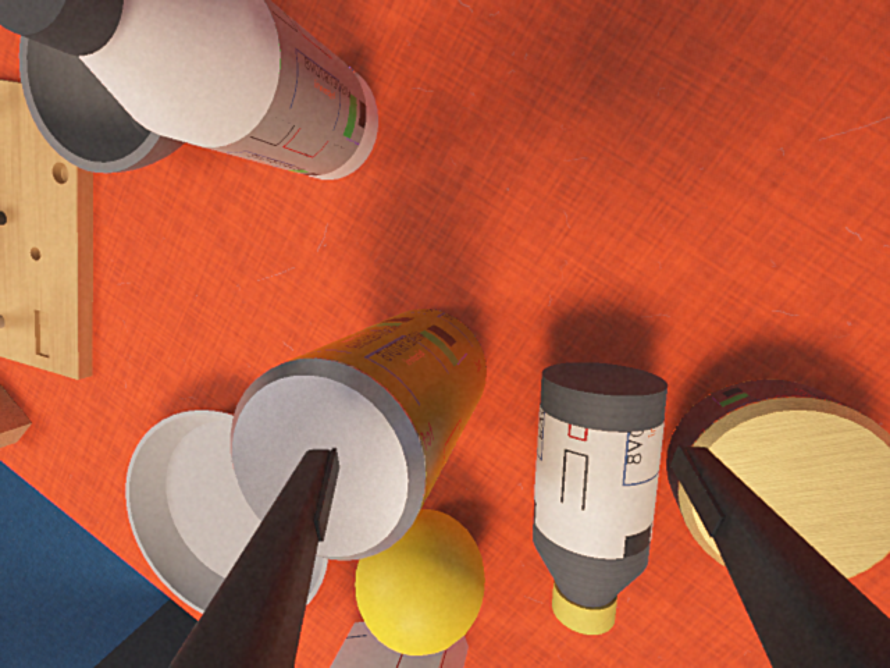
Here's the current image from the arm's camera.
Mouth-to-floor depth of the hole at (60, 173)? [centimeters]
0.5 cm
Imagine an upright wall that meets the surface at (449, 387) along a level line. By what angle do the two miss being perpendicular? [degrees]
90 deg
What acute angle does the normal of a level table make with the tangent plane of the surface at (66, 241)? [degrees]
90 deg
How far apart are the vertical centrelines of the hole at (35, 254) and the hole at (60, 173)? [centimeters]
5.7 cm
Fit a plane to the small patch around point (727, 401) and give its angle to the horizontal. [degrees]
90 deg
